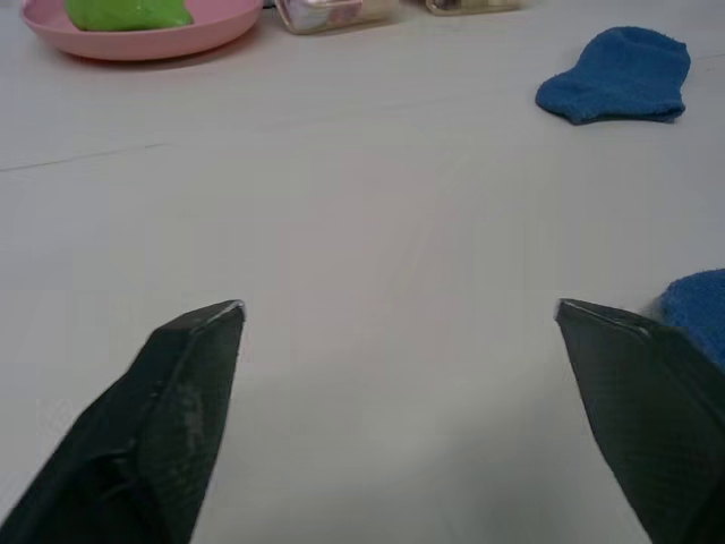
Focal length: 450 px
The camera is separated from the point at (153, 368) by 0.065 m.
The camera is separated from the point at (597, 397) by 0.085 m.
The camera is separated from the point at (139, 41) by 0.322 m.
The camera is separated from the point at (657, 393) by 0.067 m.
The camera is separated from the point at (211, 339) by 0.078 m.
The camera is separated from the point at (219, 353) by 0.082 m.
